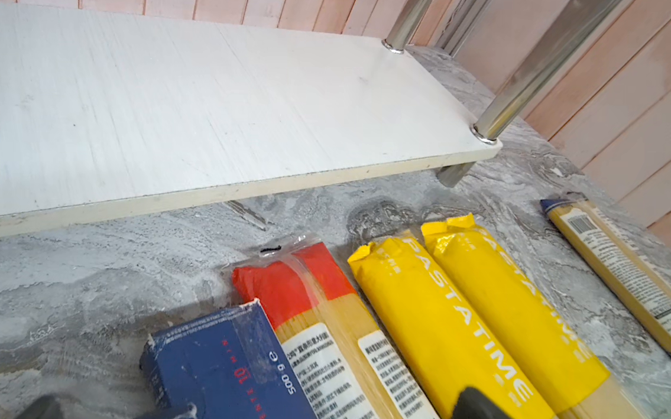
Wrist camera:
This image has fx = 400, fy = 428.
The spot at <119, 263> is at a depth of 0.245 m.
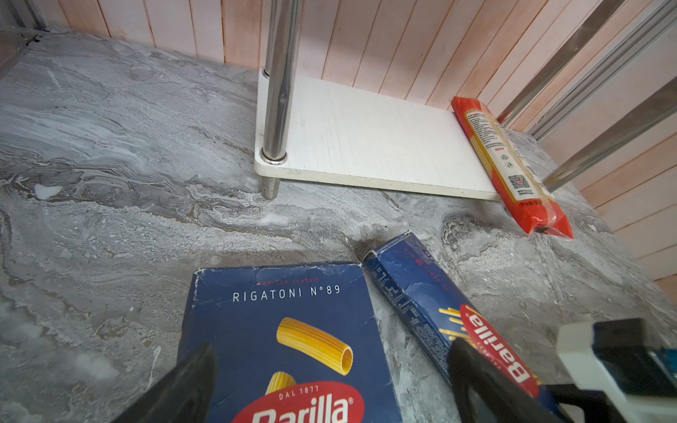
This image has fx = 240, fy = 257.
The spot at <155, 161> is at a depth of 0.295 m.
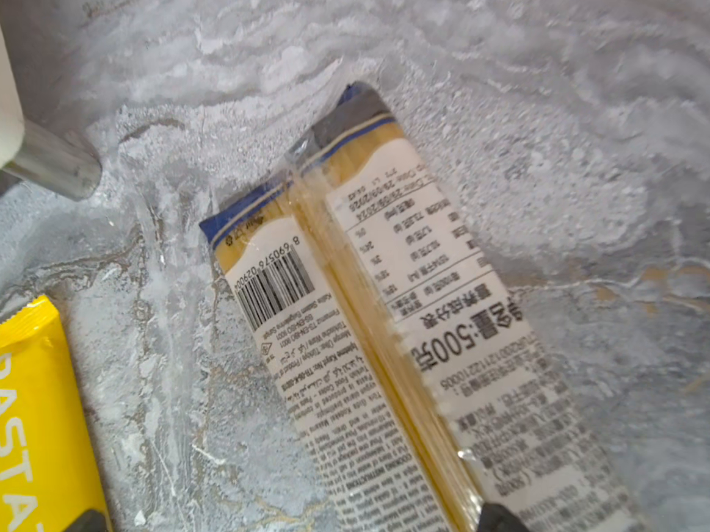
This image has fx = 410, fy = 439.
The spot at <137, 499> is at a depth of 0.167 m.
